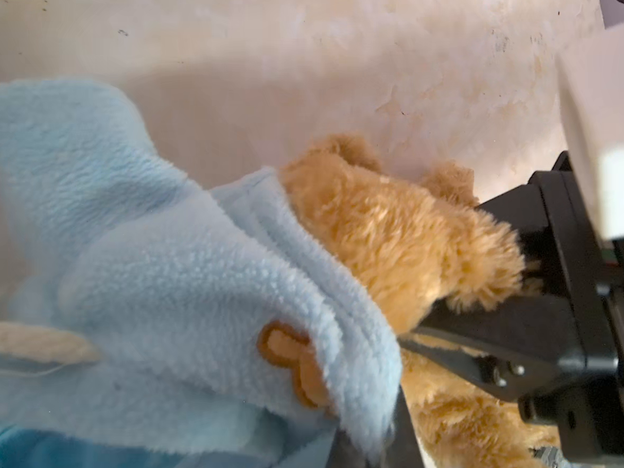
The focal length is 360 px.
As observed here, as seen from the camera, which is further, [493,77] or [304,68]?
[493,77]

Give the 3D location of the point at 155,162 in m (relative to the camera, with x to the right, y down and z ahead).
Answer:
(-0.043, -0.019, 0.108)

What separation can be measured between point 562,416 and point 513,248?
6.3 centimetres

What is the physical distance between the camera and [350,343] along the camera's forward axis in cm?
7.8

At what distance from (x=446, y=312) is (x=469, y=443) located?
79mm

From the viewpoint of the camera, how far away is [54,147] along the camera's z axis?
0.101 metres

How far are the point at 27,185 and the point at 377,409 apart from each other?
9.9 centimetres

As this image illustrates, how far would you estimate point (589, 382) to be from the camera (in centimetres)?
10.7

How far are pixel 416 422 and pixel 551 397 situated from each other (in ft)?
0.201

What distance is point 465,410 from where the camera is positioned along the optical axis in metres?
0.158

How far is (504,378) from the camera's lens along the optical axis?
12.7cm

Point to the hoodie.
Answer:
[185, 261]

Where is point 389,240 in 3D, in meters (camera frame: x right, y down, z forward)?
(0.024, 0.001, 0.102)

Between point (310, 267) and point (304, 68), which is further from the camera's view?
point (304, 68)

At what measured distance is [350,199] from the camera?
10.5cm

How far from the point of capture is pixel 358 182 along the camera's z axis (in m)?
0.108

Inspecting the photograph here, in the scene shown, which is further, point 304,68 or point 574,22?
point 574,22

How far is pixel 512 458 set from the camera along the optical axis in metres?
0.149
